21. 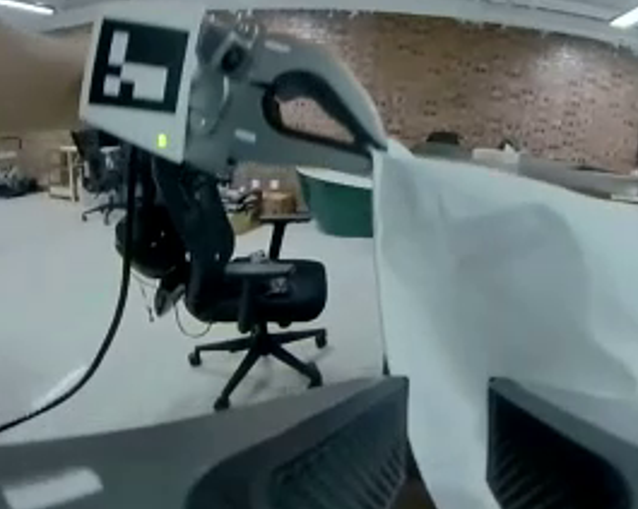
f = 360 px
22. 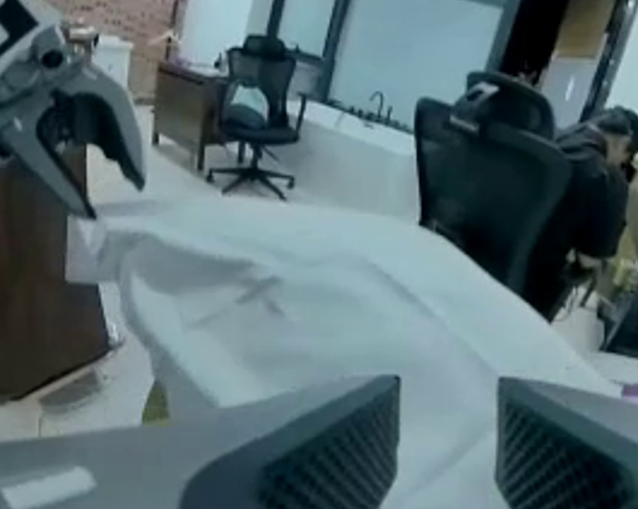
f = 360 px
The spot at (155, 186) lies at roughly 2.6 metres from the camera.
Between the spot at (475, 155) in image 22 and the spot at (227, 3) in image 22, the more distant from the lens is the spot at (227, 3) in image 22.
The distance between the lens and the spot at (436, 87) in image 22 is 2.7 metres.
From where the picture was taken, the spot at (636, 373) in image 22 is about 0.8 metres away.
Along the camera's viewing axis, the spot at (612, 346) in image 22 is 1.0 metres out.
